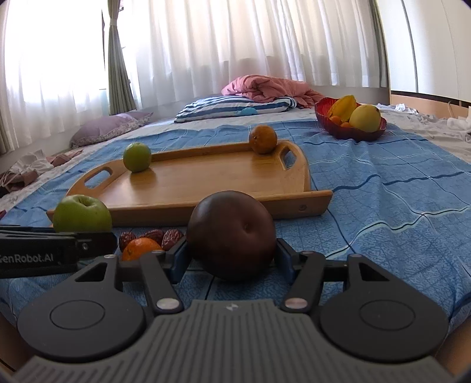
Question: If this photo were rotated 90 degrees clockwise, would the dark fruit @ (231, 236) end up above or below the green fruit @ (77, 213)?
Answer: Below.

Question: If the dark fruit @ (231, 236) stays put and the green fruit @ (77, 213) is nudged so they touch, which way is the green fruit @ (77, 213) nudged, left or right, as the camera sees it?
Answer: Right.

